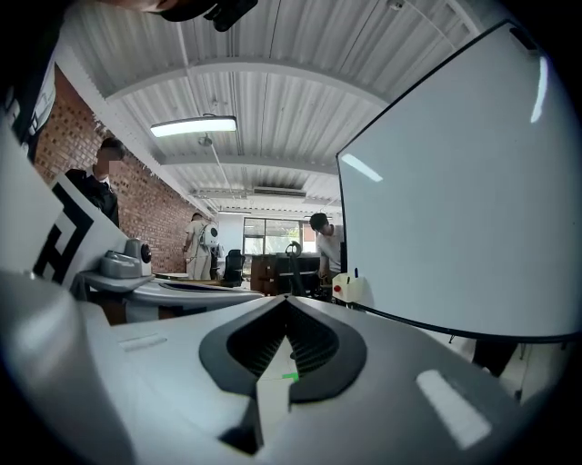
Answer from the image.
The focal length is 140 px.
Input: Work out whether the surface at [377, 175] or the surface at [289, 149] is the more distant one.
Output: The surface at [289, 149] is farther.
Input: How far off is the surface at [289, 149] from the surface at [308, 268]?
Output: It's about 2.13 m.
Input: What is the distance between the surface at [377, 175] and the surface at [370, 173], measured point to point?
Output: Roughly 0.04 m in a straight line.
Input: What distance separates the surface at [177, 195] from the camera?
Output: It's about 2.81 m away.
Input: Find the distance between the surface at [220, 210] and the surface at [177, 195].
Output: I get 1.67 m.
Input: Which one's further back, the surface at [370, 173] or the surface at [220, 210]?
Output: The surface at [220, 210], it's more distant.
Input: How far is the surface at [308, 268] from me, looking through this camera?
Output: Approximately 2.16 m.
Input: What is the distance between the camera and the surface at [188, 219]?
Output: Maybe 3.43 m.
